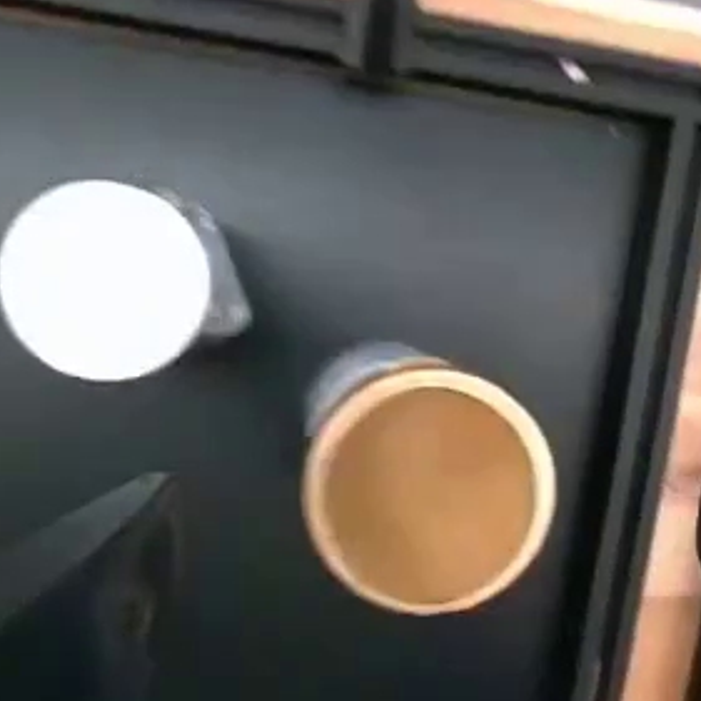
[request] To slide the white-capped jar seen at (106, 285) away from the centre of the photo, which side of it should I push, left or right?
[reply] right
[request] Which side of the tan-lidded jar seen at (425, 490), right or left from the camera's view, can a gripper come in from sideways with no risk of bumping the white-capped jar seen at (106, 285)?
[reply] right
